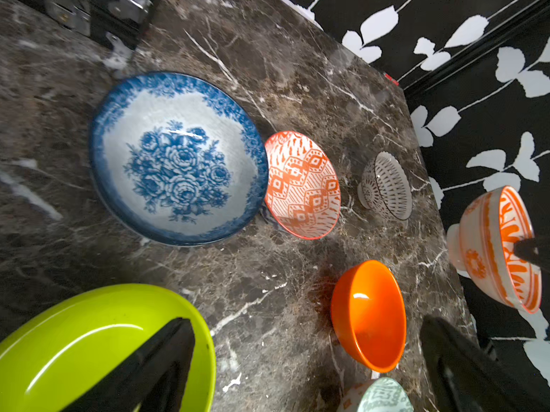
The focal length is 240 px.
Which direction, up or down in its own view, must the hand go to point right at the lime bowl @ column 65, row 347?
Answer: down
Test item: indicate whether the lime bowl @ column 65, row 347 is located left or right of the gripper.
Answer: left
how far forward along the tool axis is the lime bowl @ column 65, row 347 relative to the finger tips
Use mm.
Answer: 28mm
